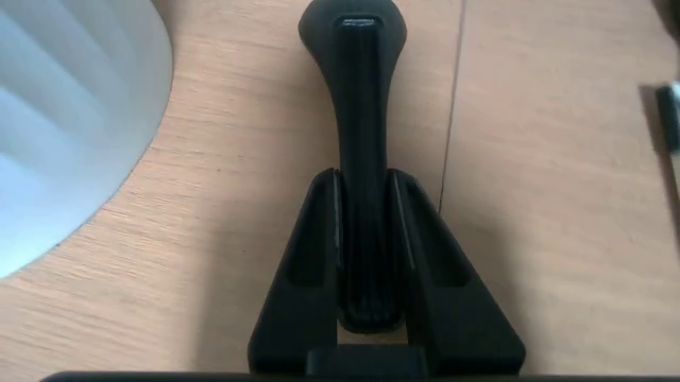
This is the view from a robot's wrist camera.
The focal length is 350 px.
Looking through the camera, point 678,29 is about 16 cm away.
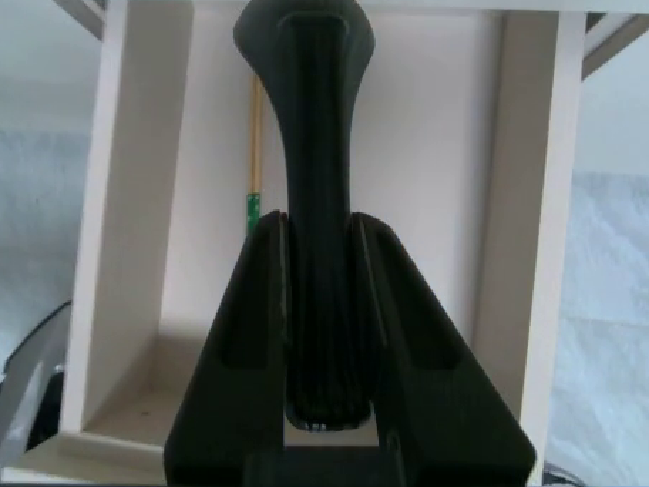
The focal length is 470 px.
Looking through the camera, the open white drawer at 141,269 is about 43 cm away.
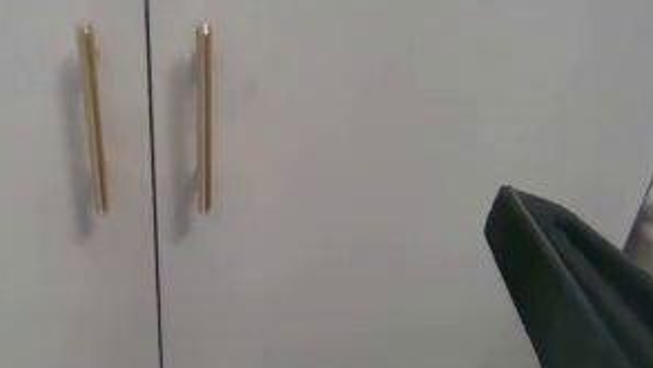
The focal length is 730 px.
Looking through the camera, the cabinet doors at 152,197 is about 55 cm away.
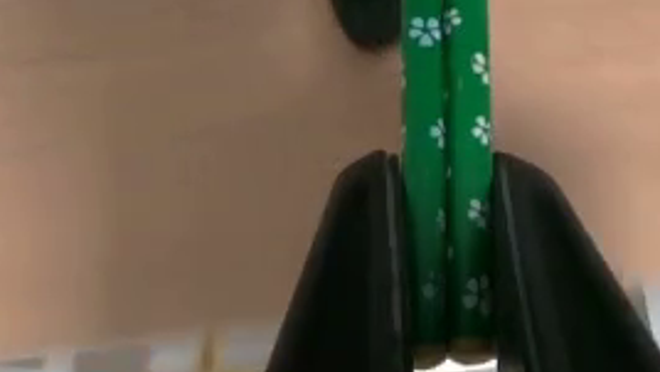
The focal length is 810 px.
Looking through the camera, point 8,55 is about 19 cm away.
